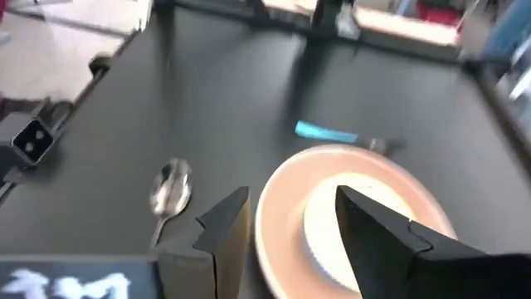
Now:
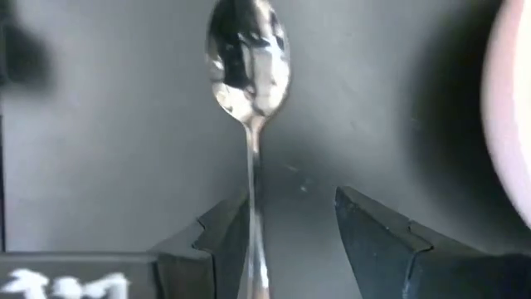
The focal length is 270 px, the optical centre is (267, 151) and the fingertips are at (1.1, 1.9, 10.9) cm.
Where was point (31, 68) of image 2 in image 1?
[53, 159]
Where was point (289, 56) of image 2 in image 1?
[193, 191]
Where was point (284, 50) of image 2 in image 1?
[189, 185]
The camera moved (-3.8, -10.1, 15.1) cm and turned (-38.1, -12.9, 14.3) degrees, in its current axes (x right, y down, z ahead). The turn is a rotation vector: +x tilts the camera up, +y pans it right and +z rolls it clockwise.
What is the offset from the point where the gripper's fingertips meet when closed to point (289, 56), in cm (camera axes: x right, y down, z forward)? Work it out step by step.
Match in image 1: (193, 191)
Lens distortion: small
Without the rotation = (193, 191) rotated by (38.1, 12.9, -14.3) degrees = (241, 12)
Parallax in x = 241 - 289 = -48 px
Pixels from centre = 241 - 267 = -26 px
Depth = (focal length * move right - pixels from centre * move ahead) / parallax = (270 * (-3.8) - (-26) * 15.1) / (-48) = (-1026 - (-392.6)) / (-48) = -633.4 / (-48) = 13.2 cm
Right of the camera = (x - centre x) * depth / focal length = (289 - 267) * 13.2 / 270 = 1.1 cm
Down from the camera = (y - centre y) * depth / focal length = (56 - 151) * 13.2 / 270 = -4.6 cm
From the fingertips = (right, down, depth) - fingertips = (1.1, -4.6, 13.2) - (1.1, 1.9, 10.9) = (0.0, -6.5, 2.3) cm
If I closed now, would that point be between the fingertips? no
